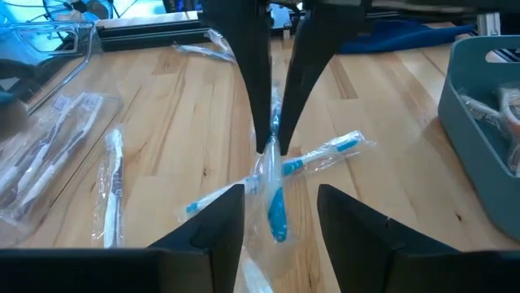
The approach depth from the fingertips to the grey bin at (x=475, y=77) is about 20.1 centimetres.
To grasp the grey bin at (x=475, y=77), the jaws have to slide right.
